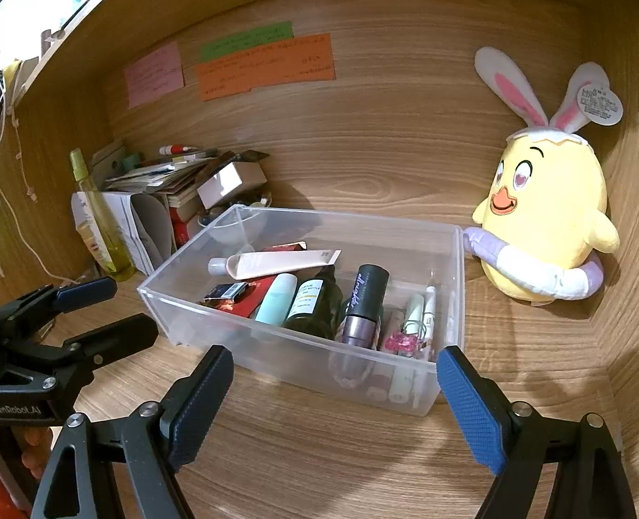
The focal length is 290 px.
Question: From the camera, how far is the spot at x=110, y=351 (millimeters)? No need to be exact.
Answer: 104 mm

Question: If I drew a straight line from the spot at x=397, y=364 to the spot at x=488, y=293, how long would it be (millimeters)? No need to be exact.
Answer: 190 mm

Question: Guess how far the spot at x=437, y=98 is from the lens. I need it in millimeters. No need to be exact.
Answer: 280 mm

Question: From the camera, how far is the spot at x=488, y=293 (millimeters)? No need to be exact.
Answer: 269 mm

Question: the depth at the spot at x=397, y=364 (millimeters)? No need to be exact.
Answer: 143 mm

